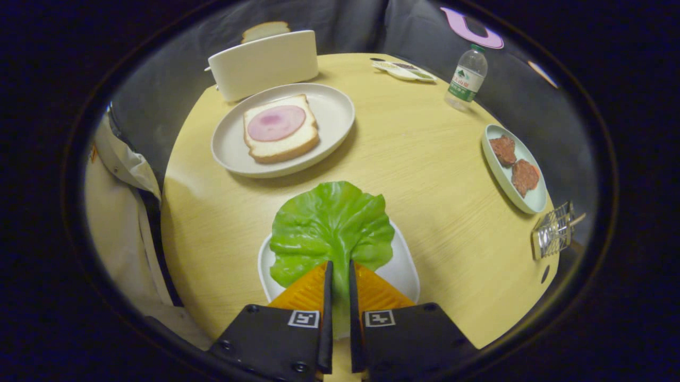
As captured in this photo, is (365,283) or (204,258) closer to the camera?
(365,283)

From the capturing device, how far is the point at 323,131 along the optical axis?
21.5 cm

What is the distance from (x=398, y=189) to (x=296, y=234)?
126 millimetres

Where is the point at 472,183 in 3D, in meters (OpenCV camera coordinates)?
(0.181, -0.024, 0.198)

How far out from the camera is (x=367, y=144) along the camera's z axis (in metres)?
0.225

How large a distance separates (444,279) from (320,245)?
142 millimetres

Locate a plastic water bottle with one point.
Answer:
[466, 78]

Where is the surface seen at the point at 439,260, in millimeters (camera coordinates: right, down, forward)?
(104, 79, 158)

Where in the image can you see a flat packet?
(404, 70)

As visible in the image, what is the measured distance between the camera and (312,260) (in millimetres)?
139

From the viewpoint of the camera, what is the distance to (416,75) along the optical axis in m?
0.325

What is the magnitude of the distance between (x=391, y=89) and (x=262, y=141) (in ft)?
0.997

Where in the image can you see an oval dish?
(499, 178)

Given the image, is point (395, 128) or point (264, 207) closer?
point (264, 207)

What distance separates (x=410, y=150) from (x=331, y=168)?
0.373ft

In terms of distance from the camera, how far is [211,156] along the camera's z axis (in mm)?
210

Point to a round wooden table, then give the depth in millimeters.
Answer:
(435, 175), 204 millimeters

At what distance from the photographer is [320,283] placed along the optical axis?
0.106 metres

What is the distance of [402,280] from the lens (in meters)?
0.141

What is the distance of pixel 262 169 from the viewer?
0.189 metres

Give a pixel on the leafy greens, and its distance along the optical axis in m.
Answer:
(330, 225), 0.148 m

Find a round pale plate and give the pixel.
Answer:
(332, 114)

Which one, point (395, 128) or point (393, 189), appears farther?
point (395, 128)
